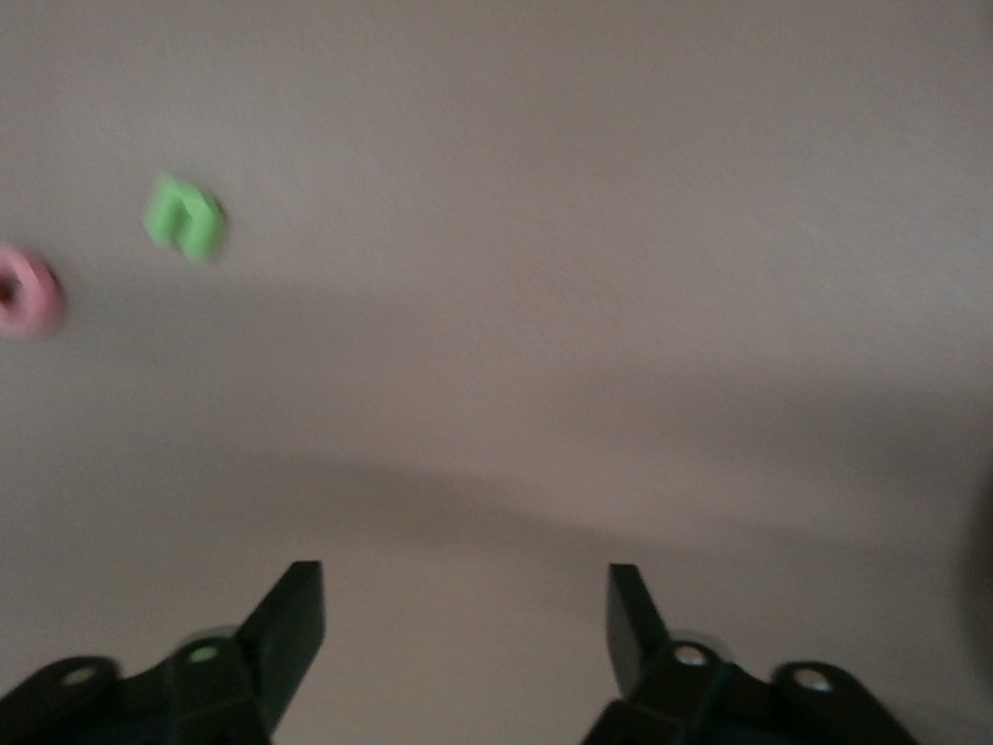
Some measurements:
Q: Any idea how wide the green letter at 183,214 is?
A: 33 mm.
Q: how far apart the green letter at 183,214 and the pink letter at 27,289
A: 72 mm.
